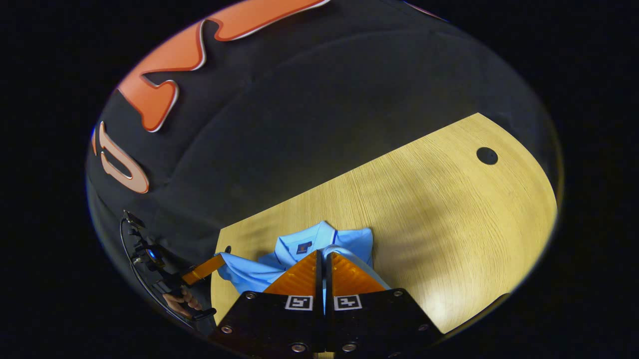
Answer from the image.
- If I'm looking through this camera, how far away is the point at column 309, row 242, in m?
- Maybe 0.314 meters.
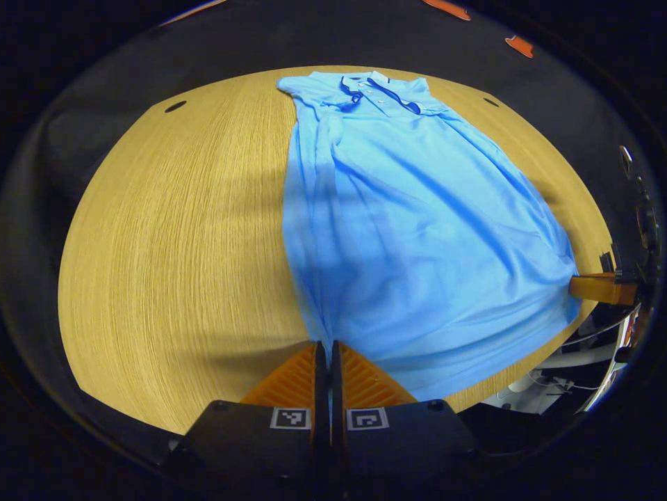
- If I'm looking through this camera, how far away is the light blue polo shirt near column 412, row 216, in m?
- Maybe 0.154 meters.
